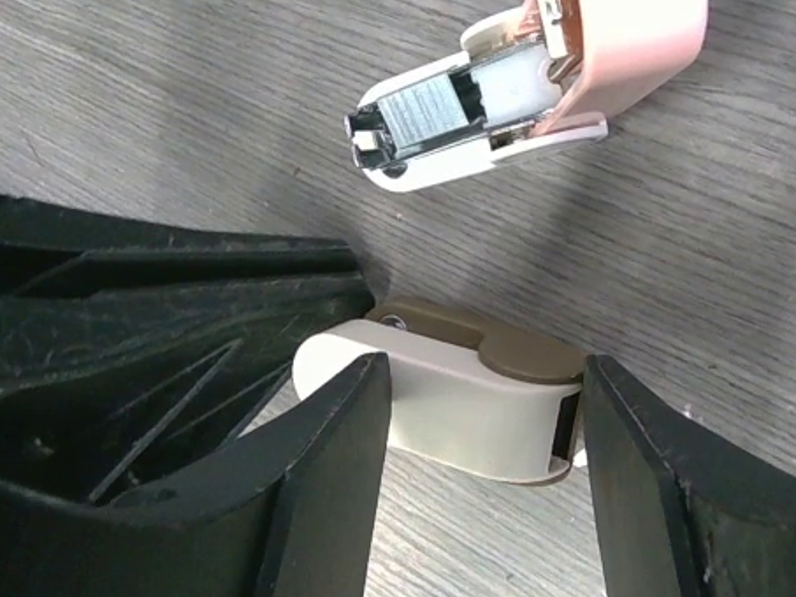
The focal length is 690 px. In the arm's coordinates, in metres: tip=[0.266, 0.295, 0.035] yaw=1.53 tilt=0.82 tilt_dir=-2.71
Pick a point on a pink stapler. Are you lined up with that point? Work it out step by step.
Pink stapler: pixel (612, 16)
Going straight down, the gripper lands at: (488, 367)
Offset right in the picture ≈ 0.042 m
Offset up in the picture ≈ 0.061 m
Picture right, in the arm's axes = (cos(yaw), sin(yaw)) = (cos(1.53), sin(1.53)) = (0.041, 0.999)
Picture up, in the arm's axes = (-sin(yaw), cos(yaw)) = (-0.999, 0.041)
Move = offset right × picture right + offset up × picture up = 0.042 × (0.041, 0.999) + 0.061 × (-0.999, 0.041) = (-0.059, 0.044) m
Goal = tip + move = (0.266, 0.295) + (-0.059, 0.044) = (0.207, 0.339) m
Length of the move = √((-0.059)² + 0.044²) = 0.074 m
Lined up (within 0.02 m)? 0.074 ≥ 0.02, so no
